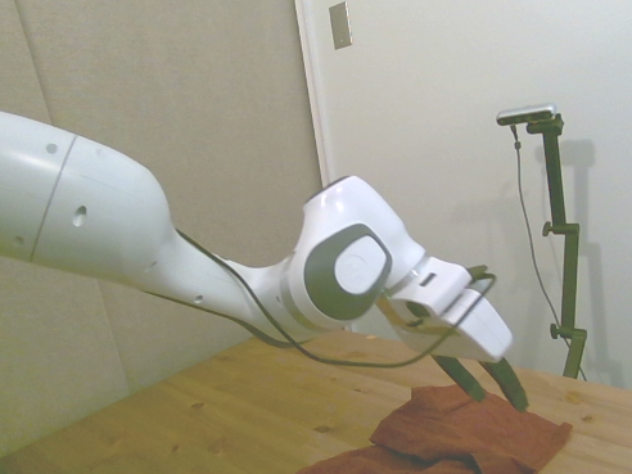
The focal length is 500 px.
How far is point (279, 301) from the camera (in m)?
0.525
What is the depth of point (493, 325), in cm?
52.6
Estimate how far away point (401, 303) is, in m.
0.555
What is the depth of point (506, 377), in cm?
58.0
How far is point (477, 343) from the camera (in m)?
0.520
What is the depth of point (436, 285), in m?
0.540
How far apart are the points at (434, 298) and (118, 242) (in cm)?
30.1
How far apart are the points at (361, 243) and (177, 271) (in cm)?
18.6
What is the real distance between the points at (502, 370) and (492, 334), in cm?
7.6
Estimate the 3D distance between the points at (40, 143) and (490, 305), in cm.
42.2
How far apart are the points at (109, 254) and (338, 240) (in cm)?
20.6
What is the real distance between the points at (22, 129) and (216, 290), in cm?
23.3
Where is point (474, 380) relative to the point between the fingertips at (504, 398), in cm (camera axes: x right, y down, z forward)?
-3.1, -1.6, 2.9
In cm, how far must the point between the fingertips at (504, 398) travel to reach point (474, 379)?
4.7
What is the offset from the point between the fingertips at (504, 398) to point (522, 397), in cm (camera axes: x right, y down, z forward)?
0.9, -1.4, -4.6
